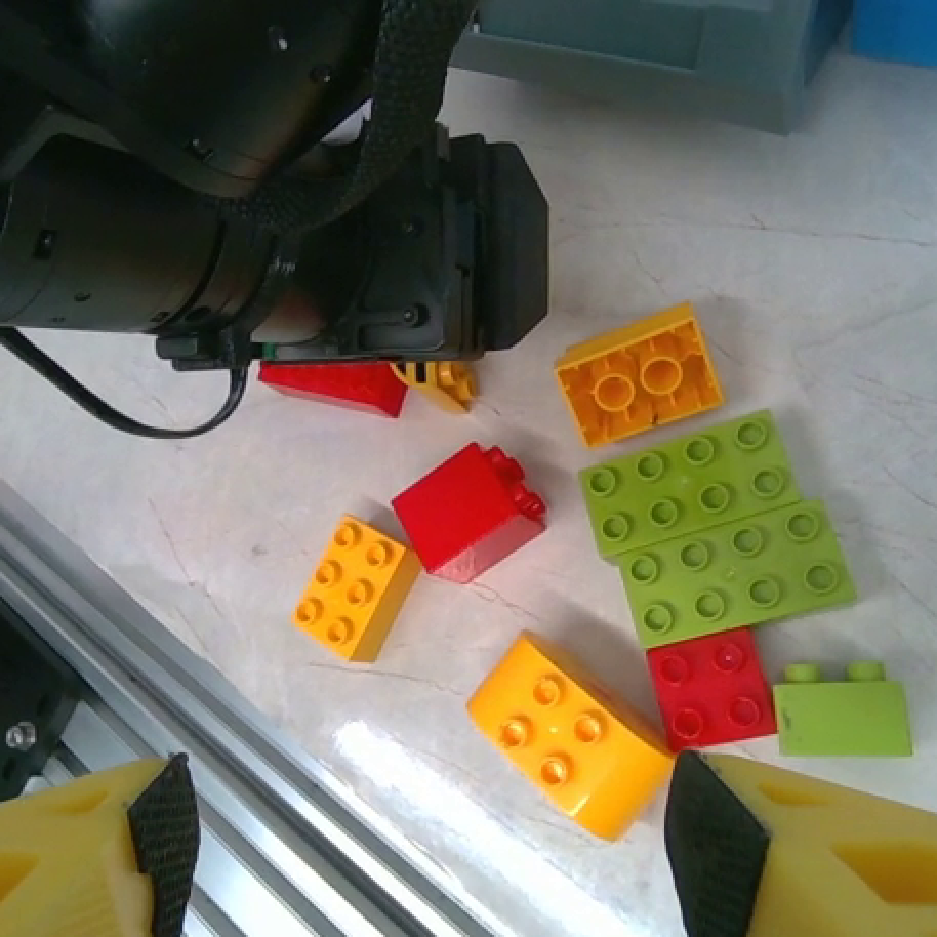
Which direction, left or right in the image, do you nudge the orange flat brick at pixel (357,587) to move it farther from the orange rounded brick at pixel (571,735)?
Left
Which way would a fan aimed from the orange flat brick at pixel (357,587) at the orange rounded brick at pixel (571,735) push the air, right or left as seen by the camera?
Right
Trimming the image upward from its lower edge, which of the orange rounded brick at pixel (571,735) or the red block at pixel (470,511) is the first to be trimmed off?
The orange rounded brick
